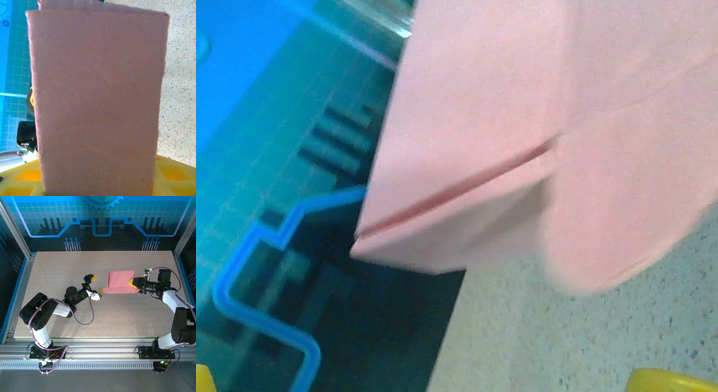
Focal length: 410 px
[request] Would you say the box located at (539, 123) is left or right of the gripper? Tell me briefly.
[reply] From what I can see, right.
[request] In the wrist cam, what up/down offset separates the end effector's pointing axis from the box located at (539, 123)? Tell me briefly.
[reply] Approximately 5.5 centimetres up.
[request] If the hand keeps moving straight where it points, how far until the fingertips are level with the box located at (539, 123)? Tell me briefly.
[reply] Approx. 2.4 centimetres.
